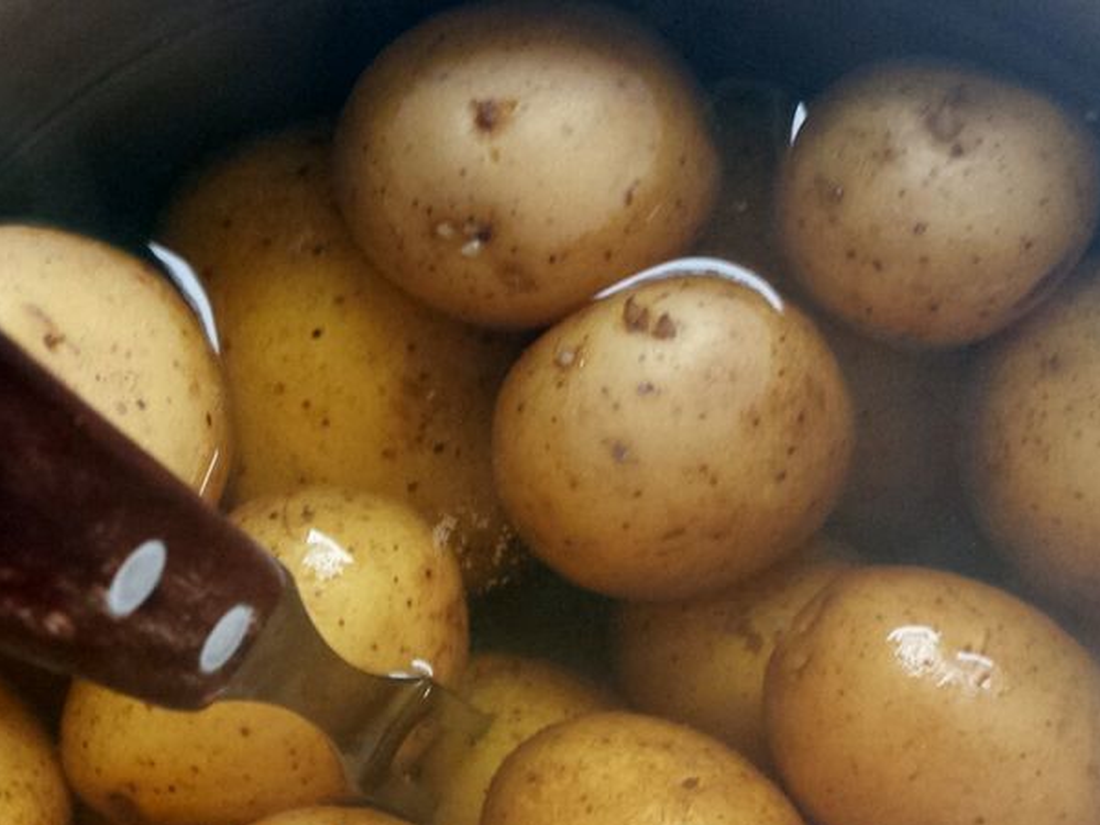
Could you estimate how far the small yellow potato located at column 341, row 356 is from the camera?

27.7 centimeters

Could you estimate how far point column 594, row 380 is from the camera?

25.2 centimeters

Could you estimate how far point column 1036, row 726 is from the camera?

24.3 centimeters

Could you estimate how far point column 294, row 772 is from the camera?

25.6 centimeters

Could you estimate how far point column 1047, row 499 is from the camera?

26.2 centimeters

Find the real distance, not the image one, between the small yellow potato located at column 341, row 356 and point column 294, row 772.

5.9 centimeters

